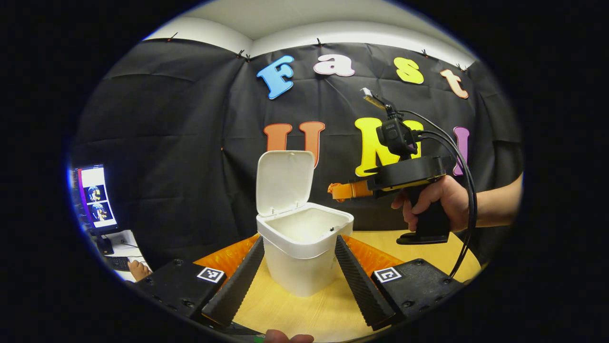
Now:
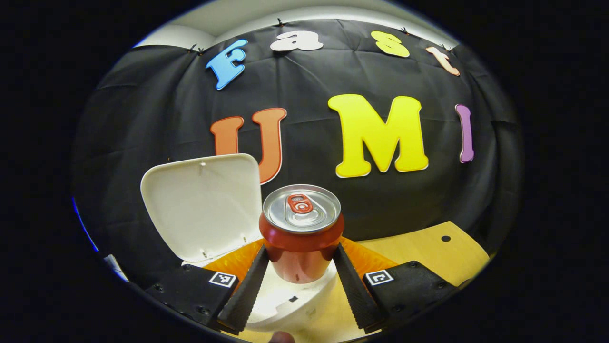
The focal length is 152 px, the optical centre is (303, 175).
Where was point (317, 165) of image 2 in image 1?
[342, 167]
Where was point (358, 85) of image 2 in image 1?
[377, 110]
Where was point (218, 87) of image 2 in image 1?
[270, 97]
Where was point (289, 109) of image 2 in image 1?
[326, 123]
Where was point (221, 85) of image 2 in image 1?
[273, 96]
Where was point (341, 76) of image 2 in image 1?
[367, 103]
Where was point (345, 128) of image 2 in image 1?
[365, 143]
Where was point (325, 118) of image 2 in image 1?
[352, 134]
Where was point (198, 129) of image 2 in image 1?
[252, 128]
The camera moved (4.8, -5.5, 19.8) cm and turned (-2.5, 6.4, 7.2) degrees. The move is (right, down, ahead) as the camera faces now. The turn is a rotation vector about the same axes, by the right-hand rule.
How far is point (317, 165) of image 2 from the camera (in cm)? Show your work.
Match in image 1: (342, 167)
Lens distortion: small
With the camera's turn undone = (342, 167) rotated by (2.5, -6.4, -7.2) degrees = (323, 157)
Shift in y = 157 - 165 = -8 px, too small to triangulate
Depth ~ 47.8 cm
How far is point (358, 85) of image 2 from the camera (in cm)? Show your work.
Match in image 1: (377, 110)
Lens distortion: too large to triangulate
Depth ~ 41.6 cm
